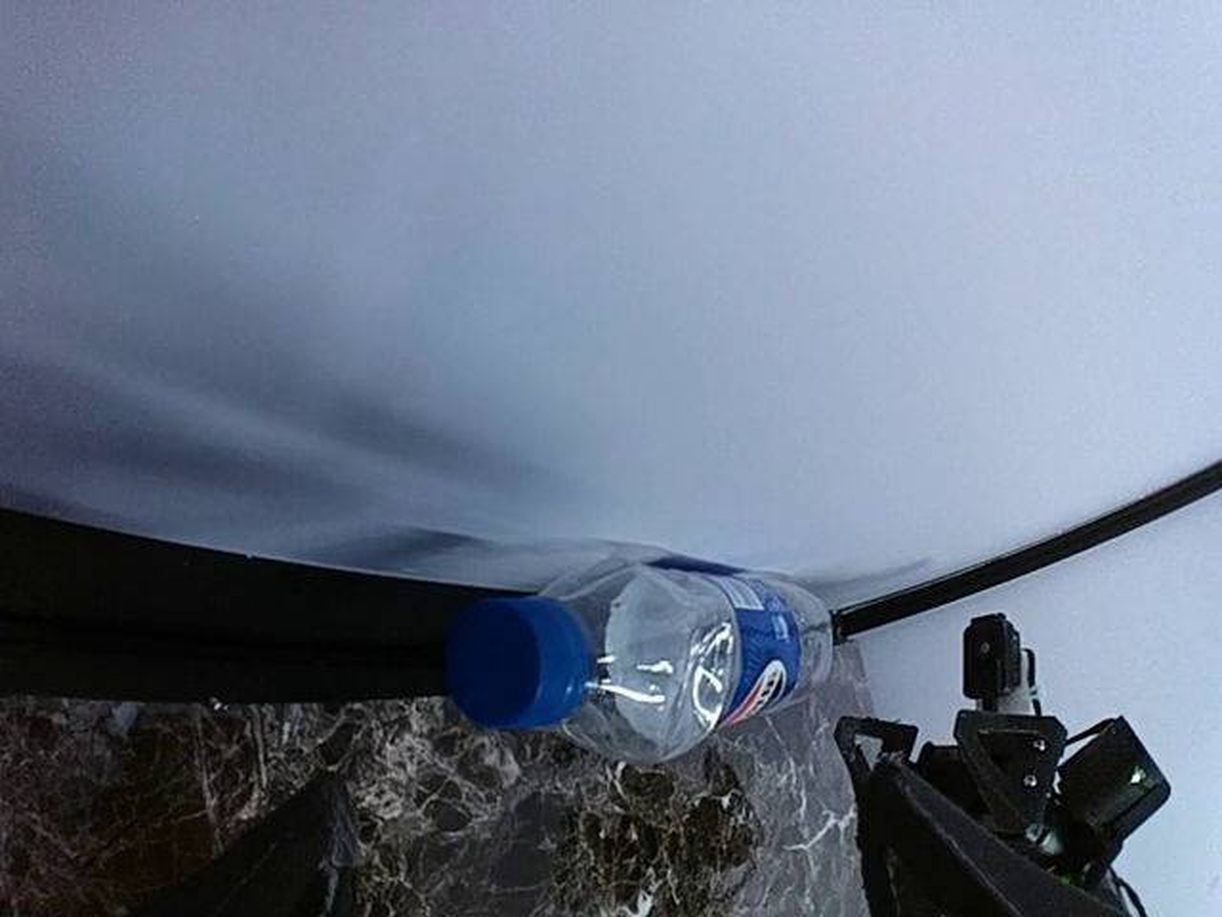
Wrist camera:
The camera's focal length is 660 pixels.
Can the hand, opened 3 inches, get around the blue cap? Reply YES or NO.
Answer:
YES
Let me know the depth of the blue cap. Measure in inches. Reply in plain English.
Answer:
The camera sees the blue cap at a depth of 5.3 inches.
